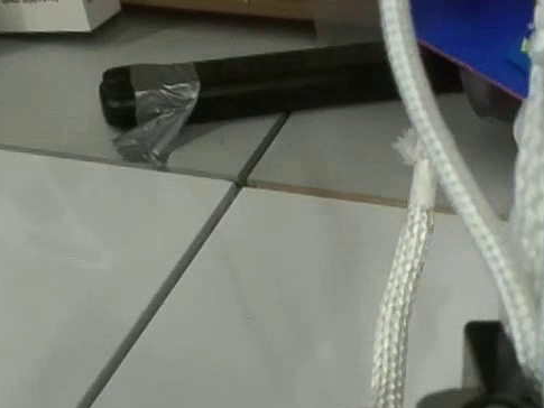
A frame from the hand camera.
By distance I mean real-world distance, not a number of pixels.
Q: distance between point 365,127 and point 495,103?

The real-world distance between point 365,127 and point 495,103 is approximately 4.2 in.

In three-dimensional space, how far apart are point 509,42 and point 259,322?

As the crow flies, point 509,42 to point 259,322 is 8.6 in.

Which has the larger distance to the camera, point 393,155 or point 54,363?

Out of point 393,155 and point 54,363, the one further from the camera is point 393,155.

